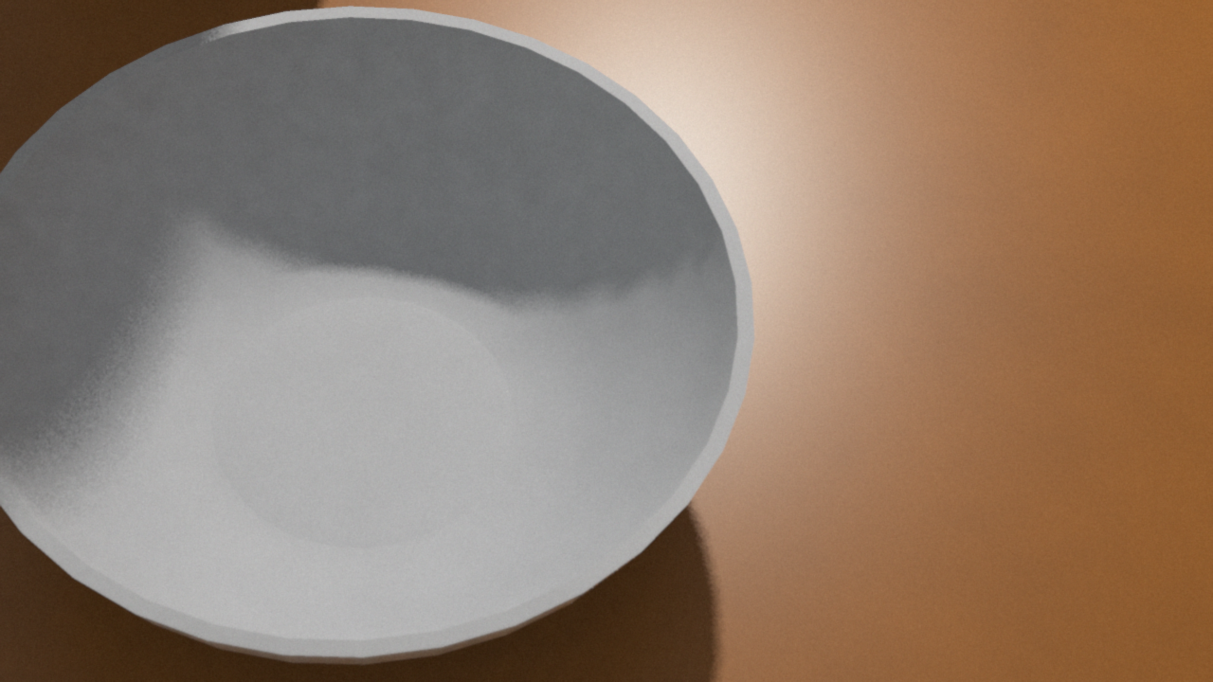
Find the depth of the point at (324, 143). No need to be exact. -> About 0.42 m.
Could you estimate how far the bowl at (360, 333) is from the camera? No need to be exact. -> About 0.41 m.
Check which of the point at (183, 33) and the point at (564, 492) is farther from the camera. -> The point at (183, 33).
What's the distance between the point at (564, 492) and the bowl at (360, 333)? No need to be exact. -> About 0.06 m.
Can you measure the point at (384, 272) to the point at (183, 33)? No need to be exact. -> About 0.08 m.
Tell which is farther away: the point at (135, 118) or the point at (145, 35). -> The point at (145, 35).
Based on this photo, what's the distance between the point at (135, 118) and the point at (145, 35)? No need to be exact. -> About 0.07 m.
Find the distance between the point at (75, 72) and the camera. No need to be exact. -> About 0.45 m.
